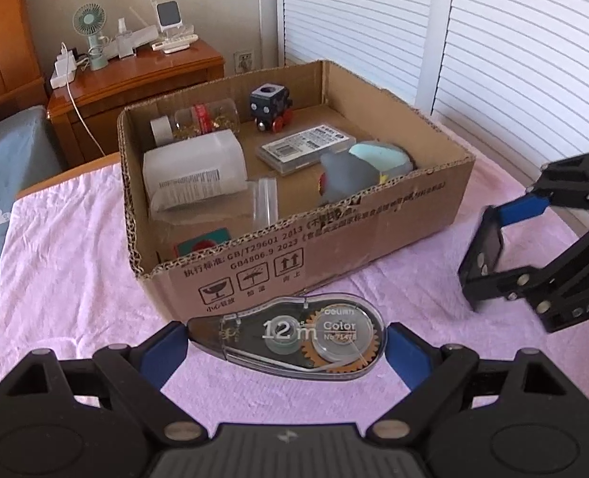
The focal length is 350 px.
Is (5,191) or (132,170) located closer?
(132,170)

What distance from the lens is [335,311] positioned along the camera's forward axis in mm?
145

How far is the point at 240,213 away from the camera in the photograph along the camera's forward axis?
0.284 metres

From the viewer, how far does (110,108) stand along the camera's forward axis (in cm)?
73.6

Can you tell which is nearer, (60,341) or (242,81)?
(60,341)

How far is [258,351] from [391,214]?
0.459ft

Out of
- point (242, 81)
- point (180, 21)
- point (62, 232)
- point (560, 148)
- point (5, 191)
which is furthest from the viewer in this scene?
point (180, 21)

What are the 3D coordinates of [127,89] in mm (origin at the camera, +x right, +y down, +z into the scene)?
(-397, -360, 727)

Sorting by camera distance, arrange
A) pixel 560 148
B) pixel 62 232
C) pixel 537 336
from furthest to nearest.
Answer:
pixel 560 148 → pixel 62 232 → pixel 537 336

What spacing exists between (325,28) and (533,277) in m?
0.989

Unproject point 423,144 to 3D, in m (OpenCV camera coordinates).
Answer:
(0.114, -0.083, 0.291)

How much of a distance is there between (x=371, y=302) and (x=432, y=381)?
0.172 meters

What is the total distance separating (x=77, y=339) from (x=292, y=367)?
7.28 inches

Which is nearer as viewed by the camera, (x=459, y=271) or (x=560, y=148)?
(x=459, y=271)

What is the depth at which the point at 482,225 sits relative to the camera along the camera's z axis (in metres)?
0.229

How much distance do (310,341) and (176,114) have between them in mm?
285

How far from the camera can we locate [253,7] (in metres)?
1.081

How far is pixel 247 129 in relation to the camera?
1.272 ft

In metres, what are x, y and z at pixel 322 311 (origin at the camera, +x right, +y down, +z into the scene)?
(0.012, 0.030, 0.145)

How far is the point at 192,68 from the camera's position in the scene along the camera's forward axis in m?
0.779

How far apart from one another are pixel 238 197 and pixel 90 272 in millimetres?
143

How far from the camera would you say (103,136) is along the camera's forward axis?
77.0 centimetres

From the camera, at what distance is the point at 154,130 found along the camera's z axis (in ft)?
1.055
